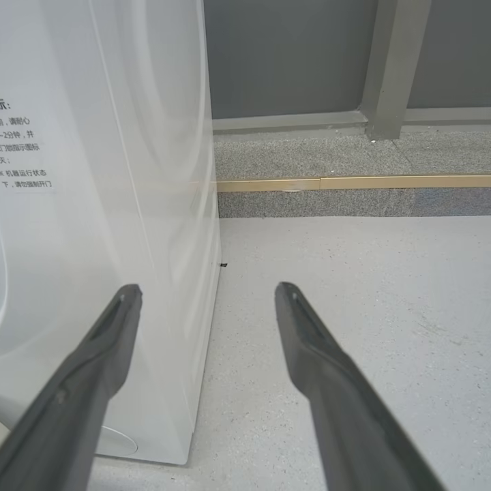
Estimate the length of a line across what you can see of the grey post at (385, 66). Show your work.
Actual span ≈ 12.5 cm
Endpoints: (368, 64), (414, 71)
Span in pixels = √((414 - 368)² + (71 - 64)²) = 47 px
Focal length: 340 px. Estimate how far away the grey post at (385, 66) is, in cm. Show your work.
Distance from the camera = focal length · actual span / span in pixels = 340 · 12.5 / 47 = 90.4 cm
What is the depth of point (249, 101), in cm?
105.5
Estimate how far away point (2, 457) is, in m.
0.055
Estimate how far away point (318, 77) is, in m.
0.993
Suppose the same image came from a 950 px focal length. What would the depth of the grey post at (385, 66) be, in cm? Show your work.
Distance from the camera = focal length · actual span / span in pixels = 950 · 12.5 / 47 = 252.7 cm
